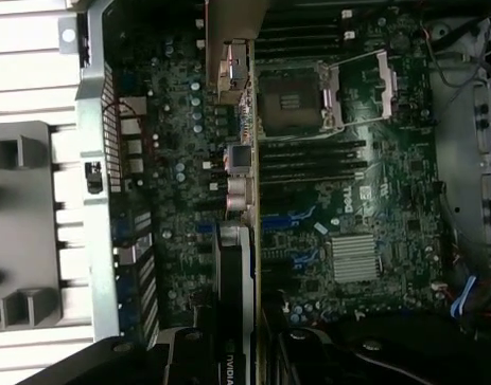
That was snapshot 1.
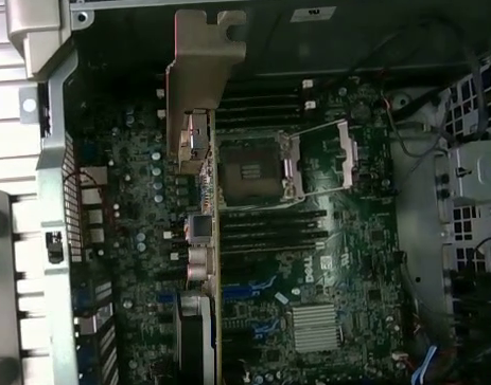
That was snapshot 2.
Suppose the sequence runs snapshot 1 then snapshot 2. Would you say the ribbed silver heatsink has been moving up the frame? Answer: No
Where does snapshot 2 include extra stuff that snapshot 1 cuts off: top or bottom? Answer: Top
